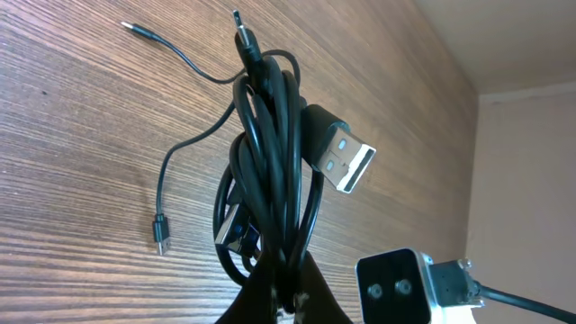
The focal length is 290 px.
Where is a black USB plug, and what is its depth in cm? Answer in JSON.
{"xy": [160, 229], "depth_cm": 24.6}
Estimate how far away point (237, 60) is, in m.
0.302
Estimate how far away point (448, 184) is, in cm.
67.3
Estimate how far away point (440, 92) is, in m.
0.644
